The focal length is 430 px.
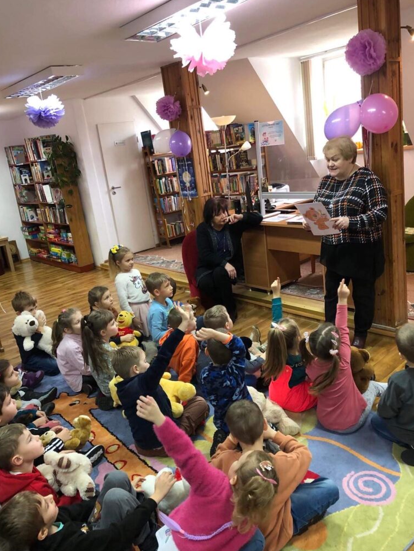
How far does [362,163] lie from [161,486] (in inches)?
212

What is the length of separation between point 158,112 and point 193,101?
38 cm

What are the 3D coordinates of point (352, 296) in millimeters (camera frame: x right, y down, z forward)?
(1118, 160, 3329)

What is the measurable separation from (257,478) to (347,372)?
112 centimetres

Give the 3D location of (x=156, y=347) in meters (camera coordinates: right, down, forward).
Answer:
(-0.39, 0.56, 3.37)

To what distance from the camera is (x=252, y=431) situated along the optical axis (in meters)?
1.58

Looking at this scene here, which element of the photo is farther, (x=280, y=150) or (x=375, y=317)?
(x=280, y=150)

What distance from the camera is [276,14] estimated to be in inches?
127

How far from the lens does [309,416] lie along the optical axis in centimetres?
254

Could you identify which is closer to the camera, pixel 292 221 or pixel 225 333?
pixel 225 333

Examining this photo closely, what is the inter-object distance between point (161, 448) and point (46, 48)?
9.81 ft

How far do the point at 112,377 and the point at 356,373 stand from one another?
158 cm

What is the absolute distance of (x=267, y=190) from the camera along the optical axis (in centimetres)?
509

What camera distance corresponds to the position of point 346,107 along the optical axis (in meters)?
3.04

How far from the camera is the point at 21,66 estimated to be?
12.3ft

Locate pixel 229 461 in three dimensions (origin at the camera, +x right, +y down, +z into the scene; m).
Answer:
(0.09, 0.72, 1.67)

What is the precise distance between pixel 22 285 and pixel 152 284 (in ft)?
13.1

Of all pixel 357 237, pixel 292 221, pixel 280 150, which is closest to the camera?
pixel 357 237

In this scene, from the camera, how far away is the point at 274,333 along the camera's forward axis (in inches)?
90.5

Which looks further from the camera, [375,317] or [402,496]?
[375,317]

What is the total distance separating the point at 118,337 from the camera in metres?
3.45

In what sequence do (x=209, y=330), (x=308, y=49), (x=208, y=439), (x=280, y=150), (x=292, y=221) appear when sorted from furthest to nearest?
(x=280, y=150)
(x=308, y=49)
(x=292, y=221)
(x=208, y=439)
(x=209, y=330)

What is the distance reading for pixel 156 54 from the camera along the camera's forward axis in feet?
13.1
